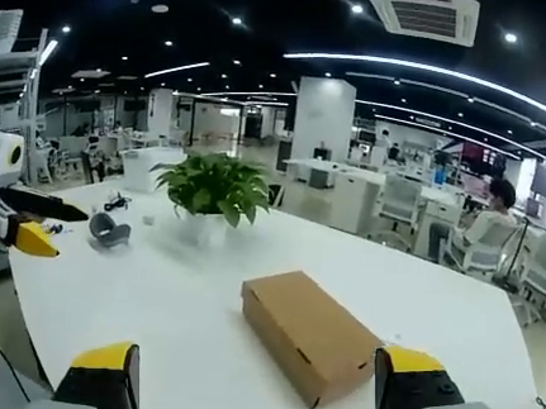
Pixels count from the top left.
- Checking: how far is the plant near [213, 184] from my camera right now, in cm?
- approx. 78.9 cm
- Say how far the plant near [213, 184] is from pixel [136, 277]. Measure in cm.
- approx. 35.5 cm
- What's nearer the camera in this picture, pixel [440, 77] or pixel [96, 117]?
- pixel [440, 77]
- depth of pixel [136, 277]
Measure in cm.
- approx. 63.2 cm
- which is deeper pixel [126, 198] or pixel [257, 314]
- pixel [126, 198]
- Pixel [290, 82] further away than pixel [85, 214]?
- yes
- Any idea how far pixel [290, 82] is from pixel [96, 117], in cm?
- approx. 483.9 cm
